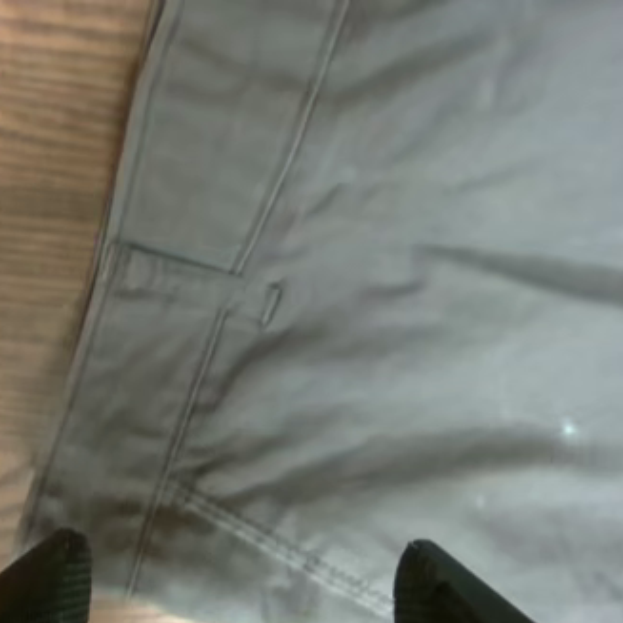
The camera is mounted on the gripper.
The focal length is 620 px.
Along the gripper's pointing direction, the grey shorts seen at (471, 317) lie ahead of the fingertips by 106 mm.
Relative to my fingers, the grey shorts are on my right.
